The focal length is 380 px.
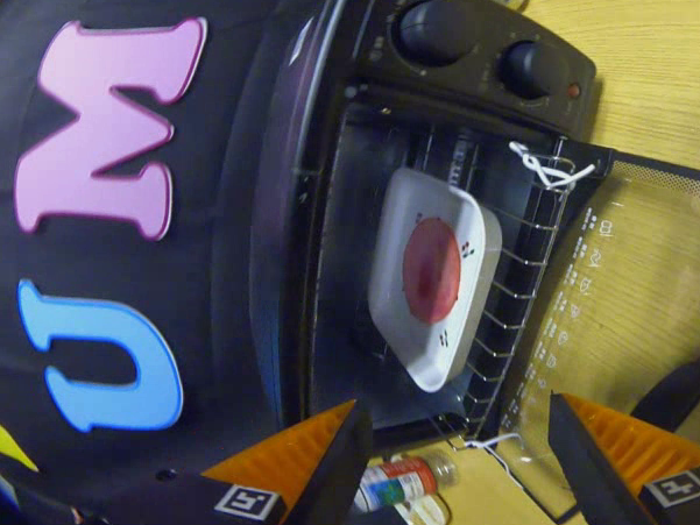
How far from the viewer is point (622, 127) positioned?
18.1 cm

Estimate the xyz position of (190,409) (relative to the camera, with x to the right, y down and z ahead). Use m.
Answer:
(-0.314, 0.300, 0.615)

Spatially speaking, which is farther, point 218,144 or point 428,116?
point 218,144

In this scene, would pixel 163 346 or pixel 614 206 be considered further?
pixel 163 346

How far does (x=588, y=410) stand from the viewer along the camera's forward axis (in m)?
0.110

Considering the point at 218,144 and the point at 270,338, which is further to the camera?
the point at 218,144

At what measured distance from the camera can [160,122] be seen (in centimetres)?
47.7

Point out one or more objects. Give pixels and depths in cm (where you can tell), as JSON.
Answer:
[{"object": "wire rack", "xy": [517, 282]}, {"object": "toaster oven", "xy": [447, 200], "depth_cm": 22.3}, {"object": "plate", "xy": [433, 276], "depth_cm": 24.1}, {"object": "door", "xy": [657, 282], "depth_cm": 16.3}, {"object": "small bottle", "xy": [401, 483], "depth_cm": 31.6}]

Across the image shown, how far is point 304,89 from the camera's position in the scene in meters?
0.137

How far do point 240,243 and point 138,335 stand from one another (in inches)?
10.01

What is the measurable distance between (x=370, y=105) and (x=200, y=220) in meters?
0.457

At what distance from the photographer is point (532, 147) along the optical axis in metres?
0.183

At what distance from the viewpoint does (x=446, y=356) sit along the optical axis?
0.734 feet

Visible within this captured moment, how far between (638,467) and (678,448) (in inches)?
0.68

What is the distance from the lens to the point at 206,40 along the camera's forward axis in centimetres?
45.2

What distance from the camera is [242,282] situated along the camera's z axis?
589 millimetres

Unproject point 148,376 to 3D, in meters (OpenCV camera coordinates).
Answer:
(-0.368, 0.221, 0.573)

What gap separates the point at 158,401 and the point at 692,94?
81.7 cm
